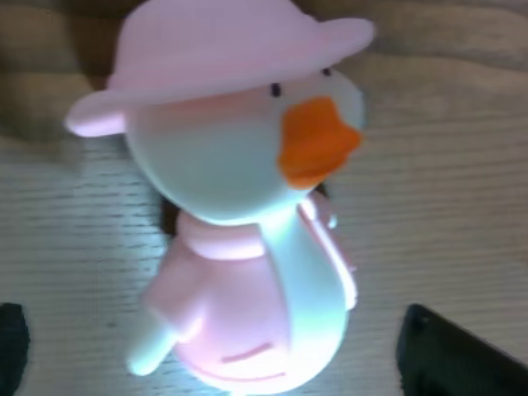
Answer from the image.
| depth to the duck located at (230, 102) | 77 millimetres |
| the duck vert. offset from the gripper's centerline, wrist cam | 50 millimetres up |
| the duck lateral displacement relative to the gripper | 5 millimetres to the right |
